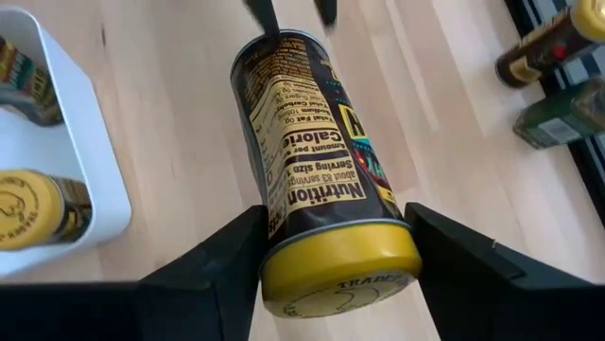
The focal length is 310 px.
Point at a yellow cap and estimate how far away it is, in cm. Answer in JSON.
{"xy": [350, 265], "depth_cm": 7.3}
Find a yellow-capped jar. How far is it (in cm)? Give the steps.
Location: (44, 202)
Opposite edges: (45, 175), (45, 243)
Apparent span = 243 − 175 = 68 px
Real span ≈ 4.4 cm
Depth = focal length × real span / apparent span = 310 × 4.4 / 68 = 20.1 cm
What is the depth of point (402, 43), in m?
0.364
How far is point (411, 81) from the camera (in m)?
0.356
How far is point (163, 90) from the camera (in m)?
0.323
